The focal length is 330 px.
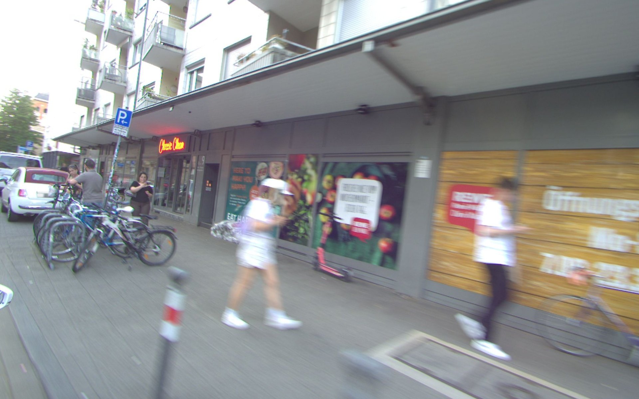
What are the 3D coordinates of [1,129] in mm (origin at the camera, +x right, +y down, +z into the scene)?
(-47017, -11232, 48316)

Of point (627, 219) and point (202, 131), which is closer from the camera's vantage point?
point (627, 219)

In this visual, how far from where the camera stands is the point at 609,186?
163 inches

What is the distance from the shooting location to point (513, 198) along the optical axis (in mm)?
3683

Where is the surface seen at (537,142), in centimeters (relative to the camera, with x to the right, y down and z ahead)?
(307, -90, 466)

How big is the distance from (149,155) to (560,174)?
54.1ft

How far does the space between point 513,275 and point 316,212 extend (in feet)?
14.6

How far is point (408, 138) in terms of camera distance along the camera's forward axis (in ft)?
19.9

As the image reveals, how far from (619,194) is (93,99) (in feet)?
96.4

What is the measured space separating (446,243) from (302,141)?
4.32 metres

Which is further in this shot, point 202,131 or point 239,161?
point 202,131

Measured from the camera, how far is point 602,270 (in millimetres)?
4109

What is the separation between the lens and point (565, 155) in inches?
175

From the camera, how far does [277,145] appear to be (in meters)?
8.84

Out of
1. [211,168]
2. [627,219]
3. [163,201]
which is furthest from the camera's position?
[163,201]

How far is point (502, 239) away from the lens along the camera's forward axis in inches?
144

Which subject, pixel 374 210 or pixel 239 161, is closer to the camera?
pixel 374 210

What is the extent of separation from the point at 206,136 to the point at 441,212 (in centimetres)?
937

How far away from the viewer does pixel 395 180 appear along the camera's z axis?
6222 mm

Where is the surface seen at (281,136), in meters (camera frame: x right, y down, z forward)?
(-1.07, -1.85, 8.79)

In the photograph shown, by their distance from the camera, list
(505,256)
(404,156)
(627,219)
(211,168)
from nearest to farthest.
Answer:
1. (505,256)
2. (627,219)
3. (404,156)
4. (211,168)

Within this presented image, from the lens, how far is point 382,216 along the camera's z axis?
635cm

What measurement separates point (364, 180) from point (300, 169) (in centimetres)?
200
